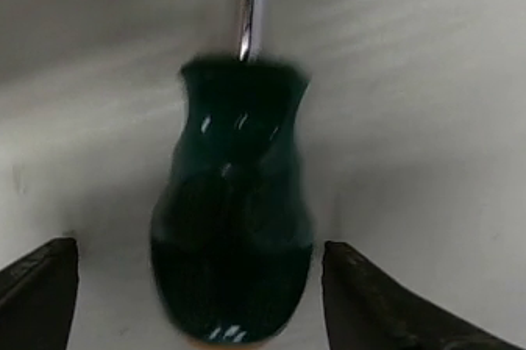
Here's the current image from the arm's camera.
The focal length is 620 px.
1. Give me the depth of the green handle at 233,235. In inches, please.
4.7 in.
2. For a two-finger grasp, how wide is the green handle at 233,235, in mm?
29 mm.
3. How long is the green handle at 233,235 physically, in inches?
2.3 in.
